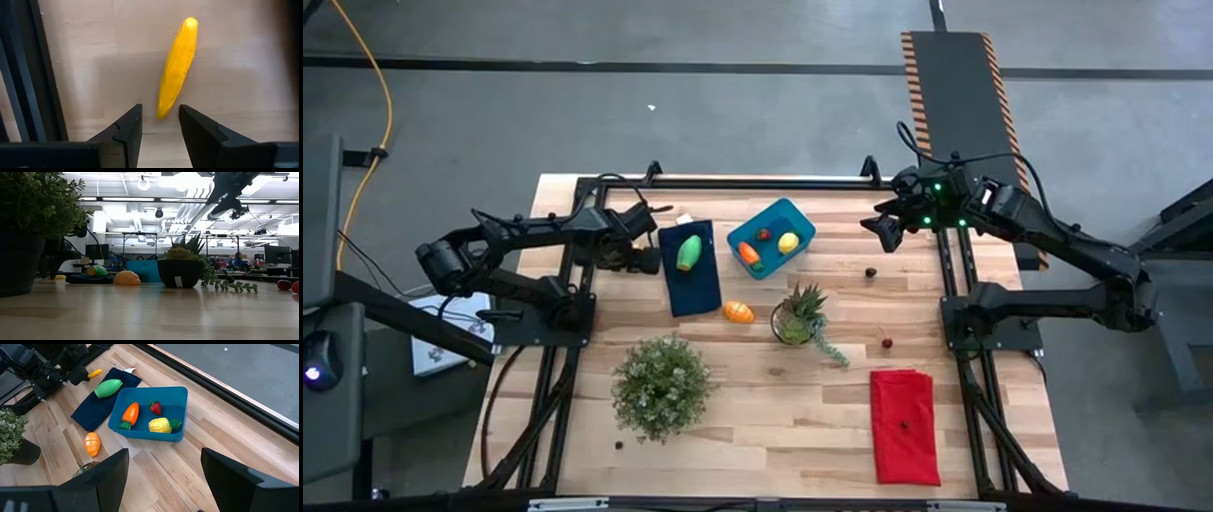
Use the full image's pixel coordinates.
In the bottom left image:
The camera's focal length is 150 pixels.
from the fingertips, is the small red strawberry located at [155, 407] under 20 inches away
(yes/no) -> yes
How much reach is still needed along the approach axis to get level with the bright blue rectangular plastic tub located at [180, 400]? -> approx. 12.0 inches
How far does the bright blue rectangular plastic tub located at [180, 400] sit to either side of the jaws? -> right 2.4 inches
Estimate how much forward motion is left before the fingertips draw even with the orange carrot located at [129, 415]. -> approx. 11.7 inches
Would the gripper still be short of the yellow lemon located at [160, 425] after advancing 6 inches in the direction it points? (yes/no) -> yes
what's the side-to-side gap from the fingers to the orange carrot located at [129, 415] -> left 2.8 inches
